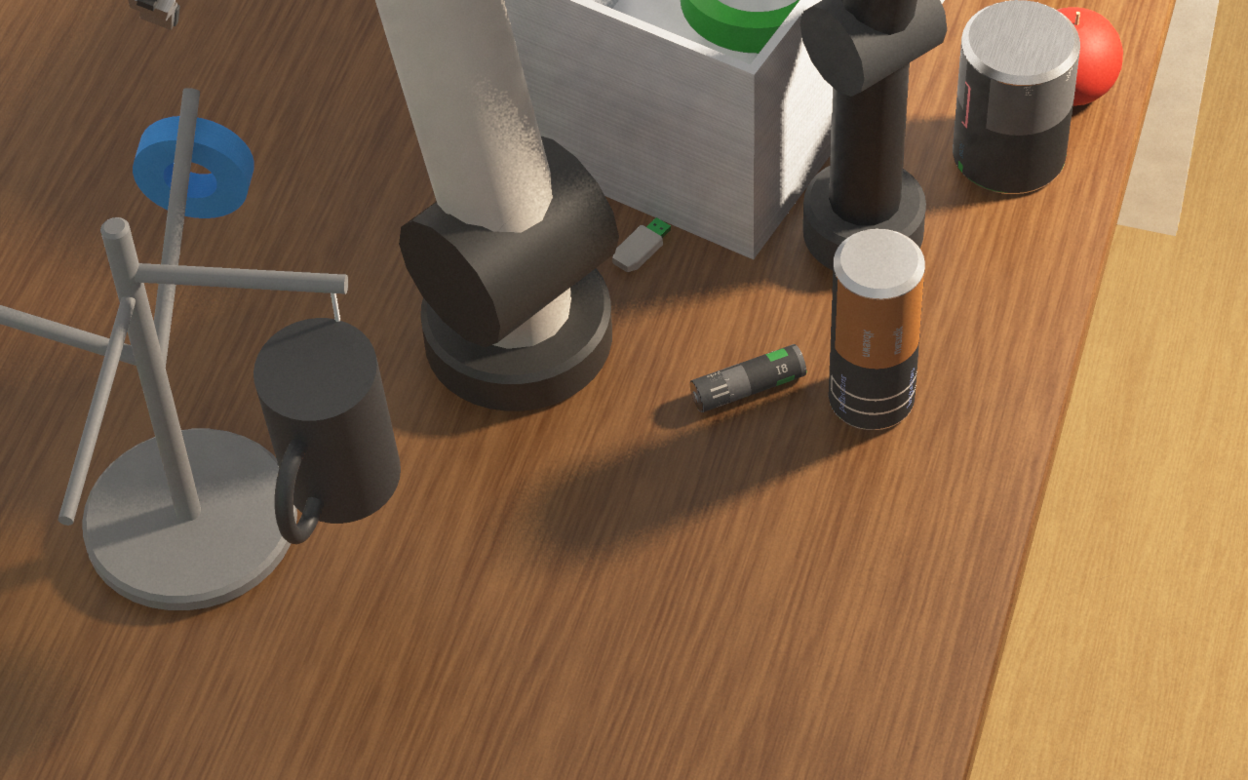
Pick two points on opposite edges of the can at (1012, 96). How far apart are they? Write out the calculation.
Physical span ≈ 7.3 cm
Edge pixels: (957, 91), (1073, 102)
Span in the image = √((1073 - 957)² + (102 - 91)²) = 117 px
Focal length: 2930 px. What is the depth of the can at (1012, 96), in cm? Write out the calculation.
Distance from the camera = focal length · physical span / span in the image = 2930 · 7.3 / 117 = 182.8 cm
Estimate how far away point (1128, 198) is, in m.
2.75
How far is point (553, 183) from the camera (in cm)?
173.6
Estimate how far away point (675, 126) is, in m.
1.82
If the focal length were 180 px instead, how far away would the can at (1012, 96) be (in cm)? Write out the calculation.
Distance from the camera = focal length · physical span / span in the image = 180 · 7.3 / 117 = 11.2 cm
